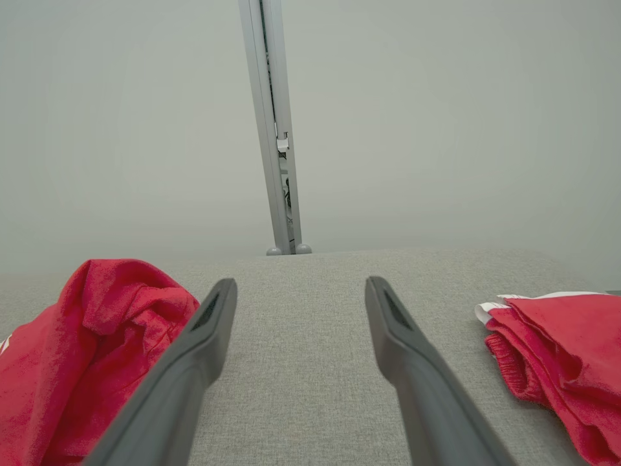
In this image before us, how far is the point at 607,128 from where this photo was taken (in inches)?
25.85

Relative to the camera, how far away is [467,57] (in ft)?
2.024

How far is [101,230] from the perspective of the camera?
2.505 ft

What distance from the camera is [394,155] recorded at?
69.4cm

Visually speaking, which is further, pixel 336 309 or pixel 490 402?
pixel 336 309

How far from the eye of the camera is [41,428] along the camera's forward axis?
170 mm

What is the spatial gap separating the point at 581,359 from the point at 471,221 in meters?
0.598

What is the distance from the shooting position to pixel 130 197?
2.392 feet

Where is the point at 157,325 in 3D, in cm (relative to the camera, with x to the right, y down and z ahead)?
(-10.5, 6.3, 21.0)

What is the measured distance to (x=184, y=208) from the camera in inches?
29.12

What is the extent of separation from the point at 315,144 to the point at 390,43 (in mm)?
223

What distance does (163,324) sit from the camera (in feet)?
0.701

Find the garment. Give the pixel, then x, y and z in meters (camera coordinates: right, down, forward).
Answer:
(63, 362), at (-0.151, 0.079, 0.180)

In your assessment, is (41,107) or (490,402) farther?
(41,107)

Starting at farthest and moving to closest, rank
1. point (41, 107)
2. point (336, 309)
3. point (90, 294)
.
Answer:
point (41, 107), point (336, 309), point (90, 294)

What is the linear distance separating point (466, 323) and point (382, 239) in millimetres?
471

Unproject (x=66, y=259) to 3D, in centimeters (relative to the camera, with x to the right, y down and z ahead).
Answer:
(-64.2, 6.8, 79.9)

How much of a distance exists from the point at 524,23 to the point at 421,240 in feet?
1.455
